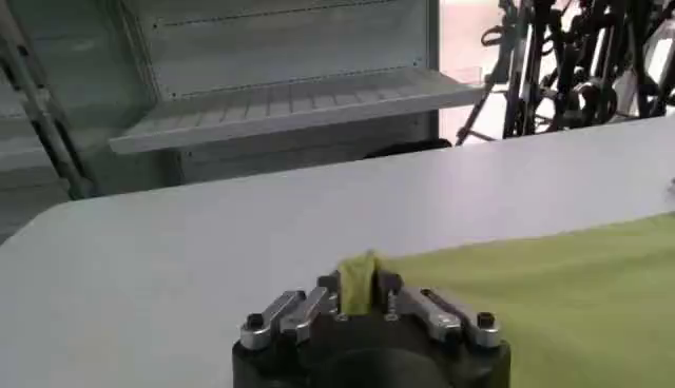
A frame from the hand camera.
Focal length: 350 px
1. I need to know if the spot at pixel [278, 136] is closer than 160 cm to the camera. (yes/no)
yes
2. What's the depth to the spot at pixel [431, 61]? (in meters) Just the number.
1.125
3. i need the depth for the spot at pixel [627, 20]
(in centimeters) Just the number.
100.3
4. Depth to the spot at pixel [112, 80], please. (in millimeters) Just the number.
839
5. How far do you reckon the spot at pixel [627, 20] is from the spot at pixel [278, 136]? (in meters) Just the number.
1.090
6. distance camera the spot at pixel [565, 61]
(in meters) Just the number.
0.954
